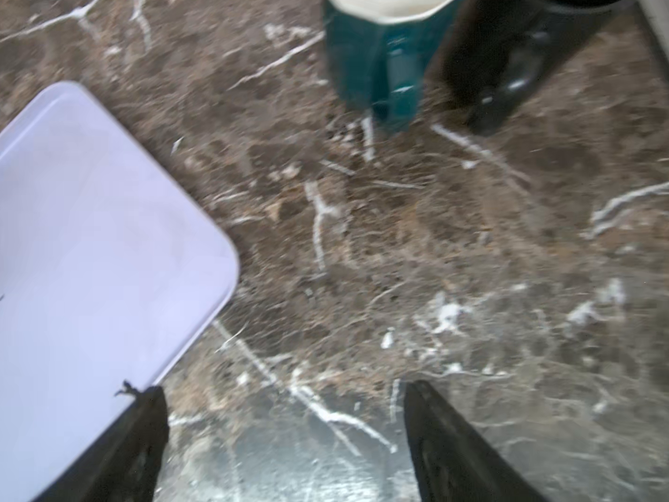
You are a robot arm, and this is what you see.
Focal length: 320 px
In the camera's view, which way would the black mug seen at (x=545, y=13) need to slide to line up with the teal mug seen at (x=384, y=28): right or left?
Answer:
Left.
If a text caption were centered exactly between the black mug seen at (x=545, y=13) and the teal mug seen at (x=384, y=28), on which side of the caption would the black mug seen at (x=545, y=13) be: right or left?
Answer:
Right.
